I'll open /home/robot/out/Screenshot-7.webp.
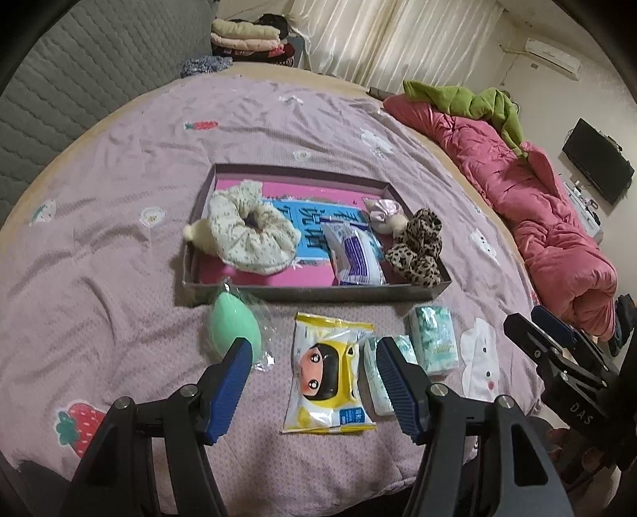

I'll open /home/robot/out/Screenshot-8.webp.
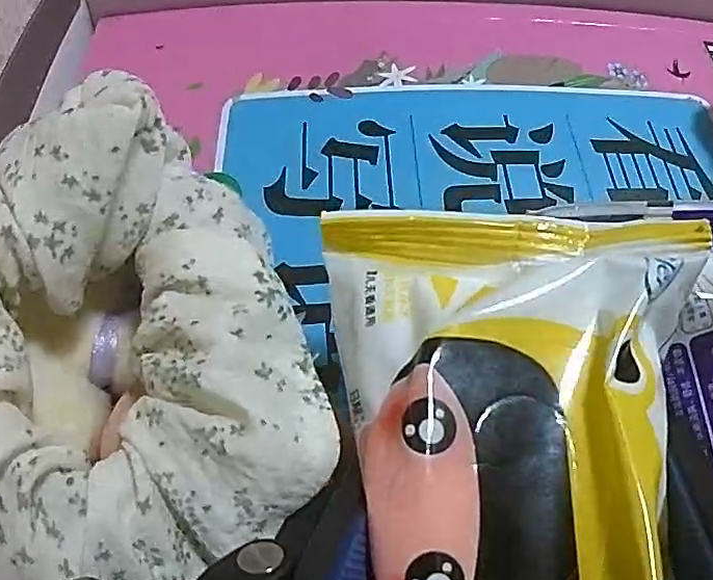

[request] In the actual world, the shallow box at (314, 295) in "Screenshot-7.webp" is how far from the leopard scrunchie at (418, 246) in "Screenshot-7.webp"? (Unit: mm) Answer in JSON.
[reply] {"result_mm": 145}
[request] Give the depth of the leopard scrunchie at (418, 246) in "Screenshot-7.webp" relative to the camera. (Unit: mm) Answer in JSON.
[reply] {"result_mm": 277}
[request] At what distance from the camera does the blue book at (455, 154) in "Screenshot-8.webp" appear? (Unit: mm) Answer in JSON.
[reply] {"result_mm": 183}
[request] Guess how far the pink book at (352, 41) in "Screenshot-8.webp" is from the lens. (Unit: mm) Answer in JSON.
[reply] {"result_mm": 208}
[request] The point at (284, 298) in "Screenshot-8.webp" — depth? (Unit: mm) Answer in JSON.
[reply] {"result_mm": 109}
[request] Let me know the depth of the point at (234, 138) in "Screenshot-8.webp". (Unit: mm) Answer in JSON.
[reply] {"result_mm": 188}
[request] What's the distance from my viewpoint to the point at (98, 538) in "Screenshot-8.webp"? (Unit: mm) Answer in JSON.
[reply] {"result_mm": 84}
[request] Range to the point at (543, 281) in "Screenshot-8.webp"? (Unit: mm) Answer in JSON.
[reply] {"result_mm": 108}
